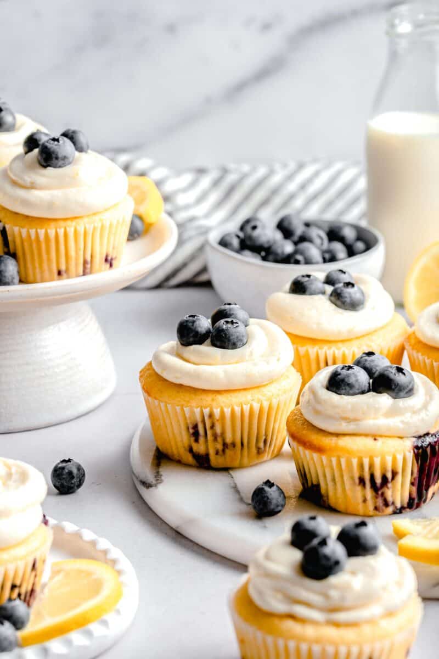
**Question:** How long is the bowl of blueberry near (286, 254), measured along its longest visible side?
**Answer:** 9.9 centimetres

**Question:** Looking at this photo, is the gray striped kitchen towel or the white ceramic bowl near (277, 275) farther from where the picture was taken?
**Answer:** The gray striped kitchen towel

**Question:** Which is closest to the camera between the yellow cupcake liner near (221, 430) and the bowl of blueberry near (286, 254)?
**Answer:** The yellow cupcake liner

**Question:** In the real world, how long is the white frosting swirl near (332, 592)?
**Answer:** 6.0 centimetres

**Question:** Need to know how long the white ceramic bowl near (277, 275) is before moving on.
**Answer:** 9.6 centimetres

**Question:** Planning a pinch grasp on the cupcake near (221, 389): how wide is it?
**Answer:** 7.1 centimetres

